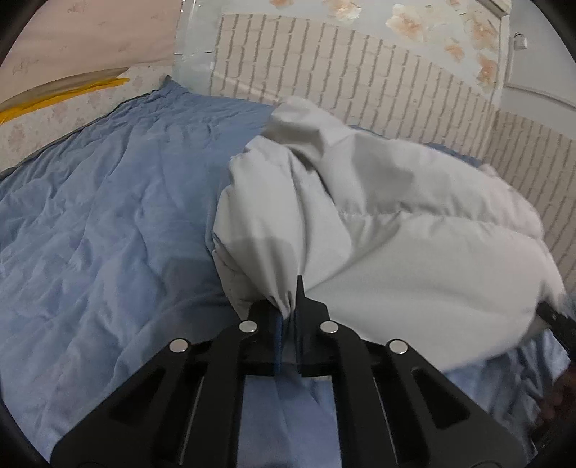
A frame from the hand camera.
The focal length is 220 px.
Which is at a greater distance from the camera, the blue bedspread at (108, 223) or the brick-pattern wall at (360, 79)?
the brick-pattern wall
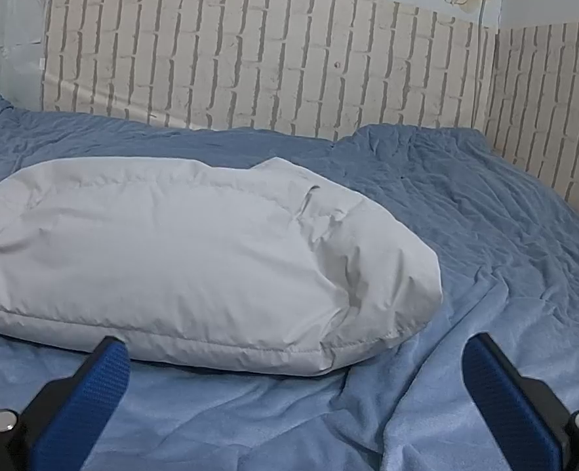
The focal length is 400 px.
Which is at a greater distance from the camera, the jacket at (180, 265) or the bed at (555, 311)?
the bed
